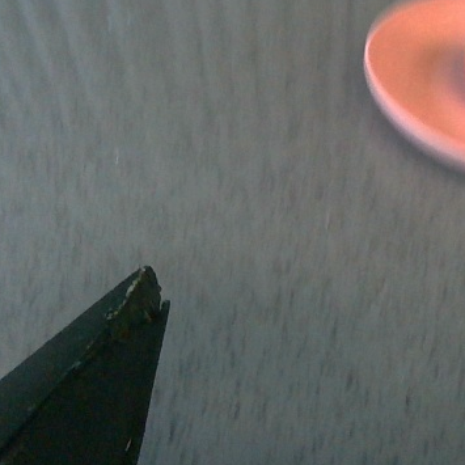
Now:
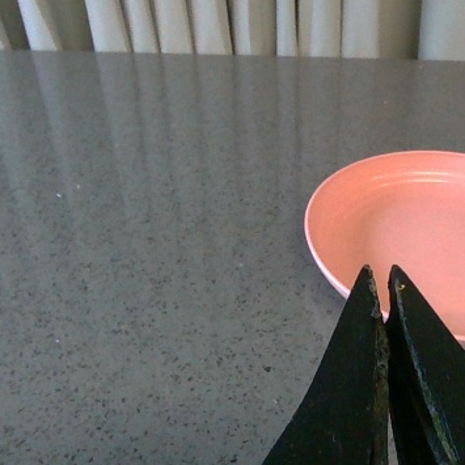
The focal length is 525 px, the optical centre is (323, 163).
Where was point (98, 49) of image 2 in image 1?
out of view
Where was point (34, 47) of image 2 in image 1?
out of view
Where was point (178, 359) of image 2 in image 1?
[232, 181]
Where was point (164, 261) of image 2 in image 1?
[217, 91]
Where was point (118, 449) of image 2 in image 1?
[180, 255]
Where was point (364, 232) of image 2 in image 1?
[423, 71]
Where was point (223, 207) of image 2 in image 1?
[275, 42]
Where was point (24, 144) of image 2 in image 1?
out of view
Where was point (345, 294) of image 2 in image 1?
[402, 124]
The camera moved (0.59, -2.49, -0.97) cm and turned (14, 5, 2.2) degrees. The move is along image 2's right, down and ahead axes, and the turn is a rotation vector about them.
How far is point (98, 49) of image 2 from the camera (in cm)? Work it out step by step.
In image 1: out of view, so can't triangulate
Estimated depth ≈ 73.2 cm
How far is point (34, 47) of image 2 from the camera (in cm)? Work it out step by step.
In image 1: out of view, so can't triangulate
Estimated depth ≈ 73.3 cm
